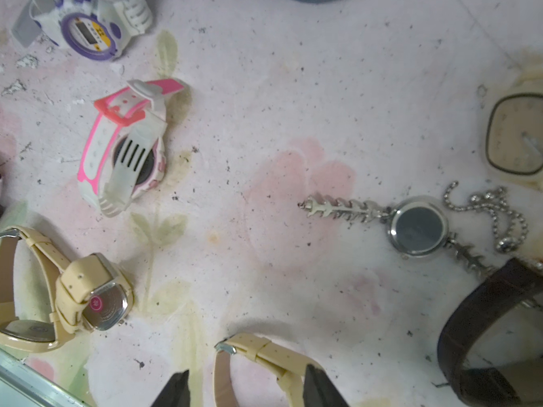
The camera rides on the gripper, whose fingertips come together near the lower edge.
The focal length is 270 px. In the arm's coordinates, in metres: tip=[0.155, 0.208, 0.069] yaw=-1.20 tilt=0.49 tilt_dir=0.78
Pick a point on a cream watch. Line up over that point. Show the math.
Cream watch: at (223, 397)
Spot straight below the gripper: (264, 336)
Gap right in the picture ≈ -0.024 m
Gap up in the picture ≈ -0.038 m
Picture right, in the arm's axes = (cos(yaw), sin(yaw)) = (cos(-1.20), sin(-1.20)) = (0.362, -0.932)
Picture up, in the arm's axes = (-sin(yaw), cos(yaw)) = (0.932, 0.362)
Move = gap right · picture right + gap up · picture up = -0.024 · (0.362, -0.932) + (-0.038) · (0.932, 0.362) = (-0.044, 0.009) m
New position = tip + move = (0.155, 0.208) + (-0.044, 0.009) = (0.111, 0.217) m
Length of the move = √((-0.044)² + 0.009²) = 0.045 m
Already lined up (within 0.02 m)? 0.045 ≥ 0.02, so no
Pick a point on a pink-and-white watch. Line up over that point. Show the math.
Pink-and-white watch: at (125, 150)
Spot straight below the gripper: (264, 336)
Gap right in the picture ≈ -0.080 m
Gap up in the picture ≈ 0.092 m
Picture right, in the arm's axes = (cos(yaw), sin(yaw)) = (cos(-1.20), sin(-1.20)) = (0.362, -0.932)
Picture up, in the arm's axes = (-sin(yaw), cos(yaw)) = (0.932, 0.362)
Move = gap right · picture right + gap up · picture up = -0.080 · (0.362, -0.932) + 0.092 · (0.932, 0.362) = (0.057, 0.108) m
New position = tip + move = (0.155, 0.208) + (0.057, 0.108) = (0.212, 0.316) m
Length of the move = √(0.057² + 0.108²) = 0.122 m
Already lined up (within 0.02 m)? 0.122 ≥ 0.02, so no
